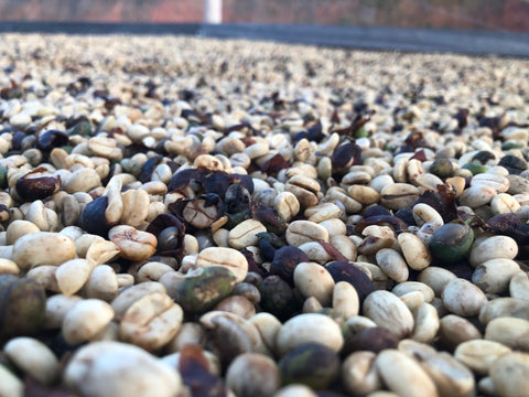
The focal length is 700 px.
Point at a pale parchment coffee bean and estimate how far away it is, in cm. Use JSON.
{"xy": [309, 332], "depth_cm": 12.7}
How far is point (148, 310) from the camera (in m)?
0.132
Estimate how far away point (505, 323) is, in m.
0.136
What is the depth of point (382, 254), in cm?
16.4
